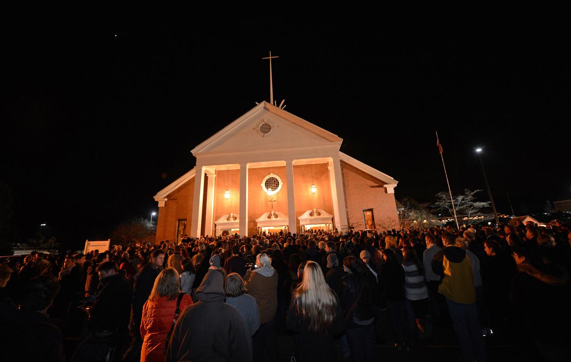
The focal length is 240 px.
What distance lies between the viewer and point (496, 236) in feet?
21.6

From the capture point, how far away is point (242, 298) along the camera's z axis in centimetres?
327

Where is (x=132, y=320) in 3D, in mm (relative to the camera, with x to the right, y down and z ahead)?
(-2455, 2247, 3861)

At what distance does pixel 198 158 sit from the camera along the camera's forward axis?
20.8m

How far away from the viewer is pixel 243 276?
5332mm

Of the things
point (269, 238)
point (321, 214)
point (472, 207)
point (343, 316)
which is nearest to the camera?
point (343, 316)

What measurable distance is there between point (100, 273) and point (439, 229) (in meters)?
11.4

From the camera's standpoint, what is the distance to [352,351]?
11.7 feet

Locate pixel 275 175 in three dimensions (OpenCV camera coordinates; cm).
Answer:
(-102, -54, 2338)

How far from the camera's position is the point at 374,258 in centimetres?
629

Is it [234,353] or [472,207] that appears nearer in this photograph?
[234,353]

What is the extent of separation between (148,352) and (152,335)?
0.24m

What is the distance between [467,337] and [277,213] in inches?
707

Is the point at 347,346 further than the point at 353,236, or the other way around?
the point at 353,236

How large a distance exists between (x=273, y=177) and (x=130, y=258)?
16722mm

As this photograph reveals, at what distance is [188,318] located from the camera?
7.48 ft

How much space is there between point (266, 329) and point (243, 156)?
17.5m

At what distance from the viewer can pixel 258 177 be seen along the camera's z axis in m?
23.5

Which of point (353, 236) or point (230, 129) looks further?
point (230, 129)

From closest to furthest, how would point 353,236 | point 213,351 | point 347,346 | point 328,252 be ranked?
1. point 213,351
2. point 347,346
3. point 328,252
4. point 353,236

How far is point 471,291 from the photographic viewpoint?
13.4 feet

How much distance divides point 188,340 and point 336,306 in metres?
1.64

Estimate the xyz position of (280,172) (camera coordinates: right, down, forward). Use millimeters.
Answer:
(-455, -845, 23344)
